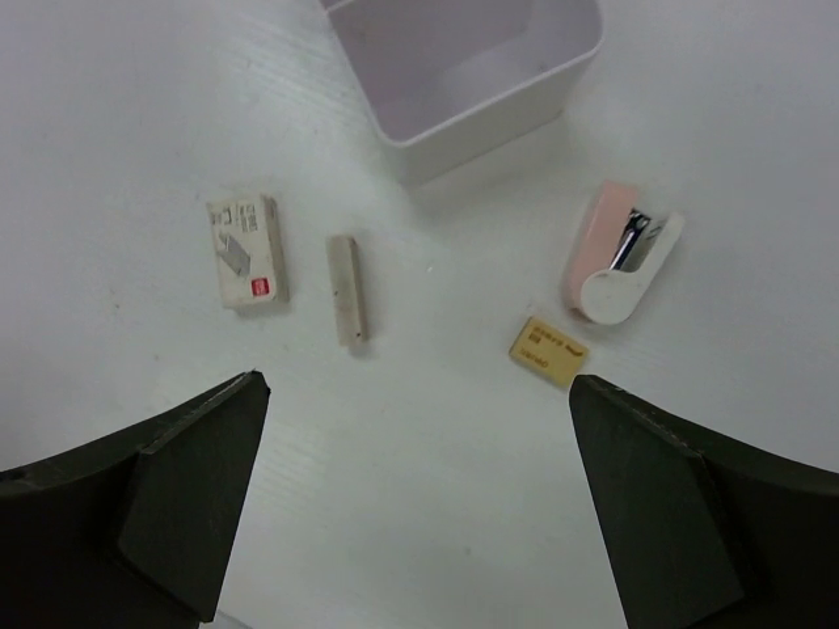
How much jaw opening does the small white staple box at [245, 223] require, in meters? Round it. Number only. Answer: 0.03
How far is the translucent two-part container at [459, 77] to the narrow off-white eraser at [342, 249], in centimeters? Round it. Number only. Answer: 11
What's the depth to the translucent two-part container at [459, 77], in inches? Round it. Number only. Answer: 10
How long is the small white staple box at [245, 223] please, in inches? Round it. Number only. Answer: 2
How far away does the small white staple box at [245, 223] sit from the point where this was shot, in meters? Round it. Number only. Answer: 0.25
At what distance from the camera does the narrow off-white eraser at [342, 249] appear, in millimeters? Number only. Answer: 248
